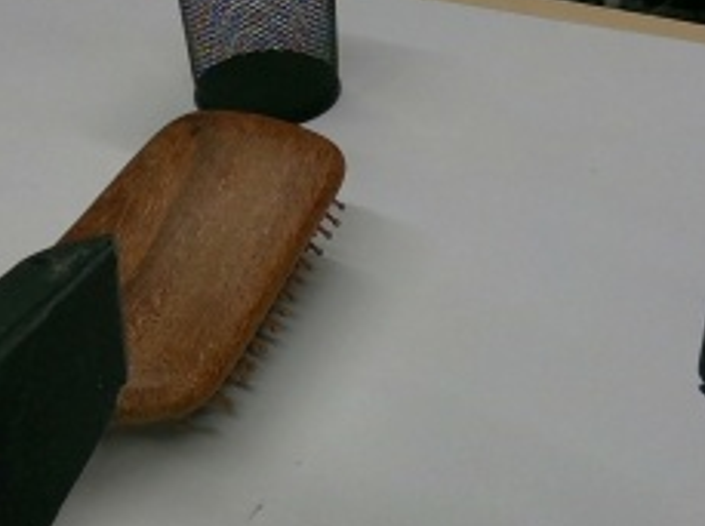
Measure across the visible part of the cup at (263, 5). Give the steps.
Actual span ~ 7.5 cm
Endpoints: (180, 9), (333, 3)
Apparent span = sqrt((333 - 180)**2 + (9 - 3)**2) = 153 px
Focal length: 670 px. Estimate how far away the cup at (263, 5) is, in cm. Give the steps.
Depth = focal length * actual span / apparent span = 670 * 7.5 / 153 = 32.8 cm
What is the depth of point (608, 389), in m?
0.223
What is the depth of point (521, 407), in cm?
21.9
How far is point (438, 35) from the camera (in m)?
0.440
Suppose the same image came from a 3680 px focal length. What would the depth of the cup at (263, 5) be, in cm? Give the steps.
Depth = focal length * actual span / apparent span = 3680 * 7.5 / 153 = 180.4 cm
